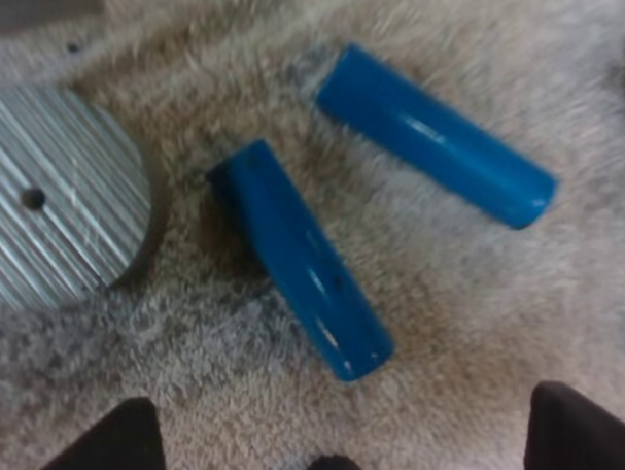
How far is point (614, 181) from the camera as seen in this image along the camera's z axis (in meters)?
0.178

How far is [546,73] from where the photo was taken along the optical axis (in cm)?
17.5

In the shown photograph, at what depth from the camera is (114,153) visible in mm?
136

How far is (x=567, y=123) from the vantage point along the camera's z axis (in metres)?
0.176

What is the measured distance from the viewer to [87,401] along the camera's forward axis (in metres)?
0.166

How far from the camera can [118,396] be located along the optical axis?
167 mm

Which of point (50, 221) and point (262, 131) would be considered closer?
point (50, 221)

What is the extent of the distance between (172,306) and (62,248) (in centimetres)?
3.8

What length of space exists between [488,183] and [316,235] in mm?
46

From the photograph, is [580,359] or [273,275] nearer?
[273,275]

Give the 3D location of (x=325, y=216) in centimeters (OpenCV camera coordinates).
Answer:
(0.4, -0.5, 17.0)

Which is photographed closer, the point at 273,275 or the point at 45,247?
the point at 45,247

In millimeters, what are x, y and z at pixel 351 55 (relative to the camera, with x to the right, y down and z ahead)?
(10, -44, 156)

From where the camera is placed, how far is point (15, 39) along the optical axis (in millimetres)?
159

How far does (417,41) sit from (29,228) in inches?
4.26

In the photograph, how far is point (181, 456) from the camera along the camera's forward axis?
0.169 m

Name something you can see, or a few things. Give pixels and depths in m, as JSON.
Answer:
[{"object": "round metal block", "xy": [48, 191], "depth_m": 0.135}]
